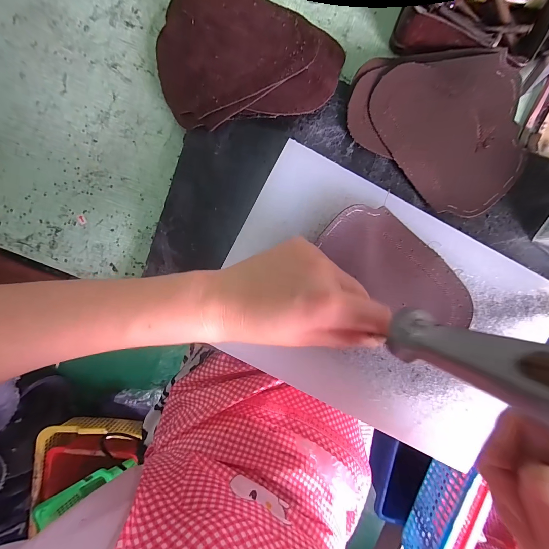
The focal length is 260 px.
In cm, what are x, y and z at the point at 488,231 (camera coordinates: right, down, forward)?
(21.7, -4.4, 26.6)

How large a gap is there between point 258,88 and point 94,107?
18.0 cm

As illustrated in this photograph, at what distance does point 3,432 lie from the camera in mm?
874

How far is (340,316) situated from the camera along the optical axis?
0.157 meters

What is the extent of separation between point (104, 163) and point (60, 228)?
8.6cm

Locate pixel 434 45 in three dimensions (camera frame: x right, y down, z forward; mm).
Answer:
(154, -220, 253)

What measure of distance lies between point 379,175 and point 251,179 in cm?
12.9

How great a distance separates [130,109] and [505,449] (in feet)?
1.304

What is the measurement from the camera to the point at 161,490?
0.219 meters

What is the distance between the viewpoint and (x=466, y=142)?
25.2 cm

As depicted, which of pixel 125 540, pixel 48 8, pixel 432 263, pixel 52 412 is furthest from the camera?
pixel 52 412

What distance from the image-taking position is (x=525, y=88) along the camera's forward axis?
274 millimetres

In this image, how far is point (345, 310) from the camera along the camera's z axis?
15.6 centimetres

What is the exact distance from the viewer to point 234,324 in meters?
0.172

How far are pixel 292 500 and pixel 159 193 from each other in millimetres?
362

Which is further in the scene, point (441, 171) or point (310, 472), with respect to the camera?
point (310, 472)

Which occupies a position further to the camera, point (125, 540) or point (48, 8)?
point (48, 8)

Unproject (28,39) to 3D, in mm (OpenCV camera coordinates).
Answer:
(-253, -242, 270)

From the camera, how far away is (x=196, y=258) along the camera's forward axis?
27.0 centimetres

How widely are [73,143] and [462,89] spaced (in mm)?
393

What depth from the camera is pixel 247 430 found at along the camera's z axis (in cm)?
32.2

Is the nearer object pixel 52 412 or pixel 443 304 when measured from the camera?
pixel 443 304

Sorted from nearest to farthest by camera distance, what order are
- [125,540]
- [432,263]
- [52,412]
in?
[125,540]
[432,263]
[52,412]
